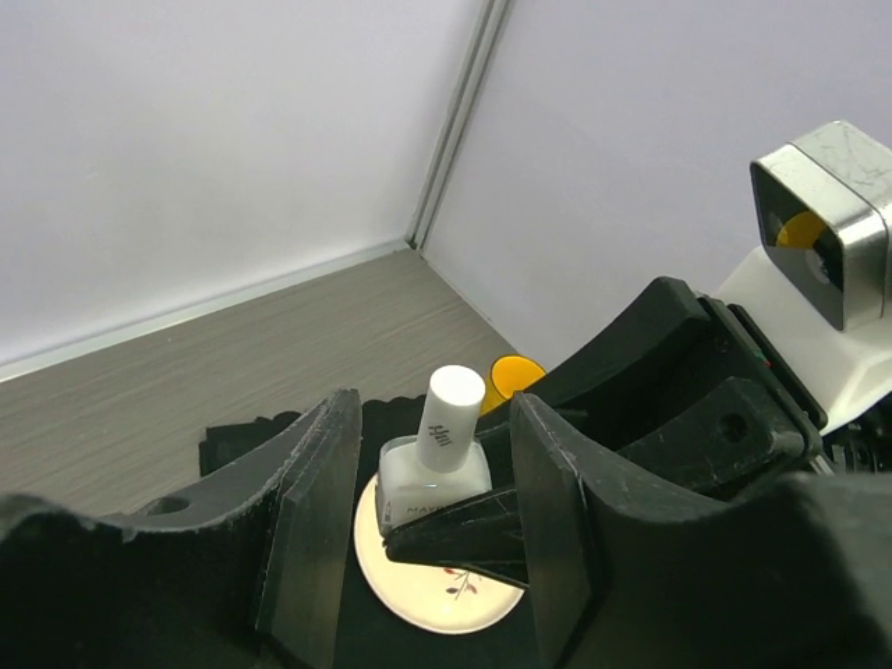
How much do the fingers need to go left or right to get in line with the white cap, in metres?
right by 0.006 metres
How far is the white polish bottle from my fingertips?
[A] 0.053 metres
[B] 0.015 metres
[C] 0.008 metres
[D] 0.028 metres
[D]
